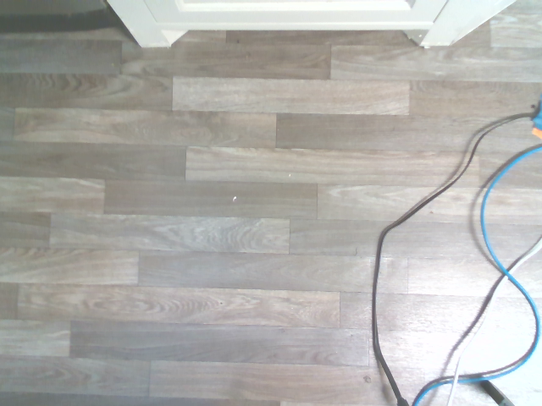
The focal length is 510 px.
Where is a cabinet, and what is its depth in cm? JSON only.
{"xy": [288, 17], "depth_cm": 85.8}
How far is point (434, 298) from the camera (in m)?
0.946
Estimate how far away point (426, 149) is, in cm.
96.1
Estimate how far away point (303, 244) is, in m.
0.956
